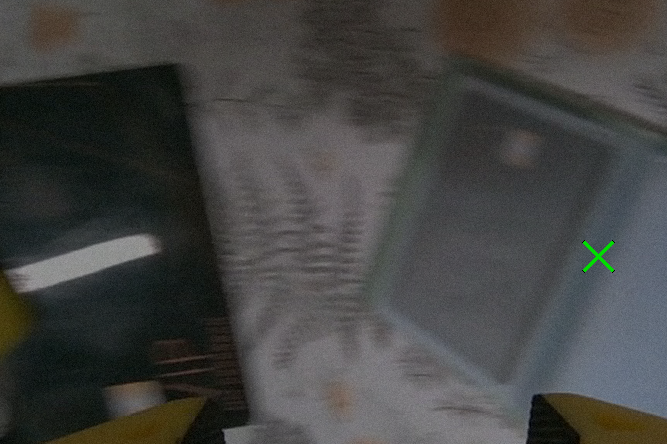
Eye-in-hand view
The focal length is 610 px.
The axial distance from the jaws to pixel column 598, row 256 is 8.4cm.
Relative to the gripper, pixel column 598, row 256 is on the right.
